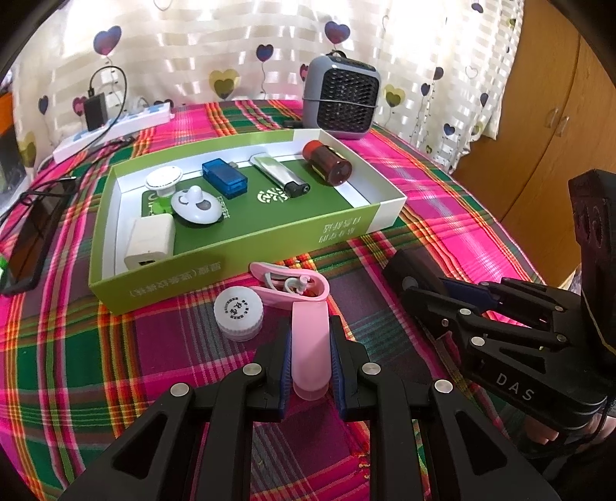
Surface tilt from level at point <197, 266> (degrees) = 90
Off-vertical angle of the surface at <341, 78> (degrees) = 6
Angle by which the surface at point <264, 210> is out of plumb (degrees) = 88
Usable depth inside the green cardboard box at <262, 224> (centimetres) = 3.4
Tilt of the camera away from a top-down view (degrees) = 43
